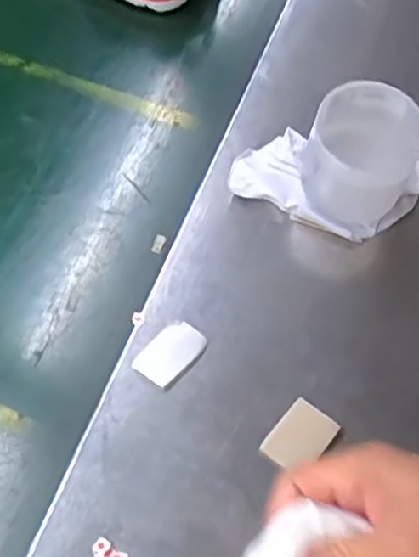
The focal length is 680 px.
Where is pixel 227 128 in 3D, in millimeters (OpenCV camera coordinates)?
(18, -151, 706)

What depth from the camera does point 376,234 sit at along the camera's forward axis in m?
0.617

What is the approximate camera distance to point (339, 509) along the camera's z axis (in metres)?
0.302

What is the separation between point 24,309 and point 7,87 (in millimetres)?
257

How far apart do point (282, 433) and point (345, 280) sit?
0.520 ft

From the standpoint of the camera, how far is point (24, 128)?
2.278ft

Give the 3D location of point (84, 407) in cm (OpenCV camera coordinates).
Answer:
(-10.5, 10.9, 56.2)

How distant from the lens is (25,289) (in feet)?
2.012

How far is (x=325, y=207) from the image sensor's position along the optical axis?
1.967 feet

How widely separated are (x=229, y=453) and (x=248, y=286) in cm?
15.0

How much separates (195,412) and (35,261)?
214mm

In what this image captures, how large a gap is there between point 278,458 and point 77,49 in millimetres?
516

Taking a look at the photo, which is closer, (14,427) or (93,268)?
(14,427)

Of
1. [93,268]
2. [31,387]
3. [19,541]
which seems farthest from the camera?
[93,268]

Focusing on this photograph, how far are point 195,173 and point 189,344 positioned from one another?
203mm

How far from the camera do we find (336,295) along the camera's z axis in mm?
590

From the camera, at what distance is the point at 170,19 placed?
783mm

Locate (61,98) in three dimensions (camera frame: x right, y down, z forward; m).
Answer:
(-0.152, -0.183, 0.722)

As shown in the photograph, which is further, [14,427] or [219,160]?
[219,160]

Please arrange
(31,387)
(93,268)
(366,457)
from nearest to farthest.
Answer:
(366,457) → (31,387) → (93,268)

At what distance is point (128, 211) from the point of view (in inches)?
25.67

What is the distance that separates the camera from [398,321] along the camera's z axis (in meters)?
0.578

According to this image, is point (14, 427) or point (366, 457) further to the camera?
point (14, 427)
